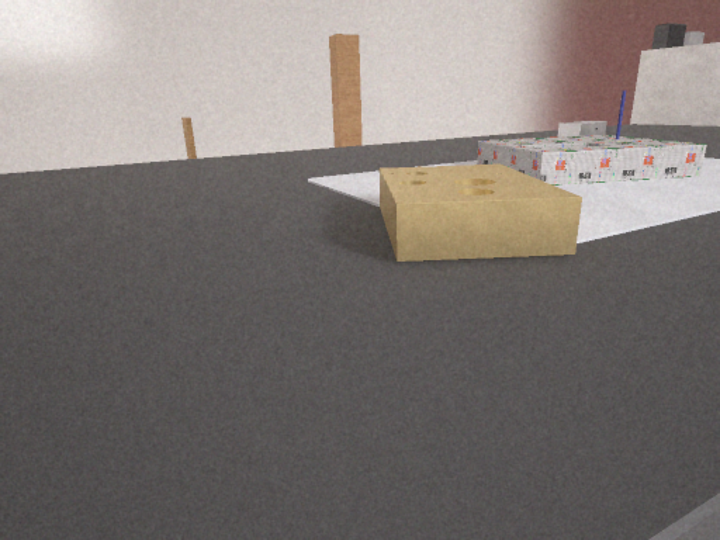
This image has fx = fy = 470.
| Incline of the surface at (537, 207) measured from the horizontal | 90° |
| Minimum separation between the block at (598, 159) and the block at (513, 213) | 105 mm |
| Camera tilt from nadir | 70° |
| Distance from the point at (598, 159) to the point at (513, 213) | 309 mm |
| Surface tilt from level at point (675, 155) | 90° |
